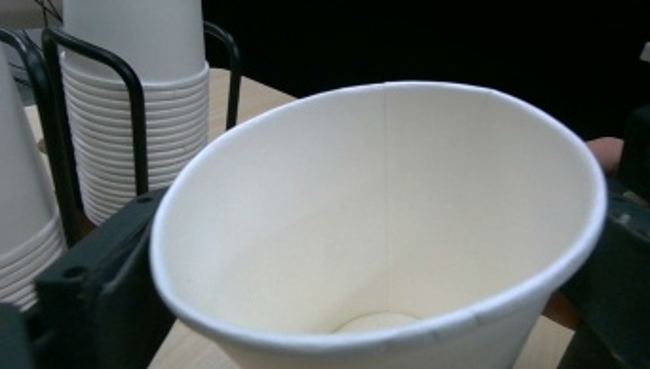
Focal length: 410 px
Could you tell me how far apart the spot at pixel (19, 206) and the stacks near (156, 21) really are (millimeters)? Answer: 101 millimeters
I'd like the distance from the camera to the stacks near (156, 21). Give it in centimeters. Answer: 19.9 centimeters
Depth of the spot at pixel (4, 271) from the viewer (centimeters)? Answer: 17.6 centimeters
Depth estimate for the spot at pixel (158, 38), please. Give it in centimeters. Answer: 20.4 centimeters
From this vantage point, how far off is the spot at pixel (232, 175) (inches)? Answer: 3.5 inches
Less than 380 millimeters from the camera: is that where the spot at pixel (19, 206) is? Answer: Yes
